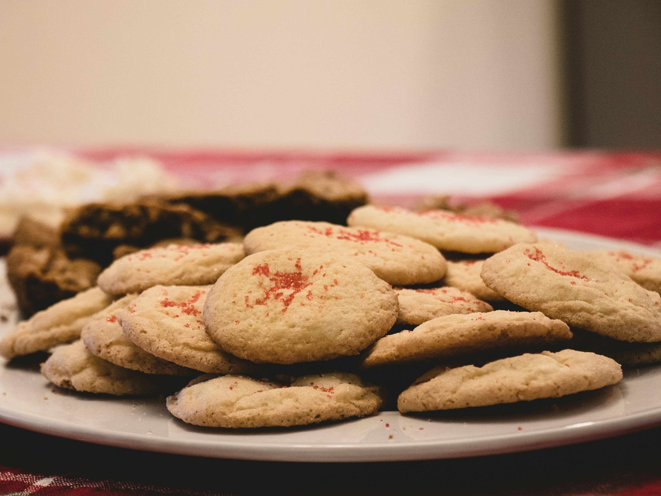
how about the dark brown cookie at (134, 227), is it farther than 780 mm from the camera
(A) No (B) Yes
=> (A)
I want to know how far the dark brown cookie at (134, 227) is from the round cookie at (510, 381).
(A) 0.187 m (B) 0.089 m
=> (A)
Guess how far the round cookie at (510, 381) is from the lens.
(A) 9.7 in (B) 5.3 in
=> (A)
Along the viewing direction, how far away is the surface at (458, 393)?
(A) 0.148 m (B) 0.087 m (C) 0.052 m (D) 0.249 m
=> (D)
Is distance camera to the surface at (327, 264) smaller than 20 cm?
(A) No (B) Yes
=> (A)
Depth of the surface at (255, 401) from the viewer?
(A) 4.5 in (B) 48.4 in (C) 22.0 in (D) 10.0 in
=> (D)
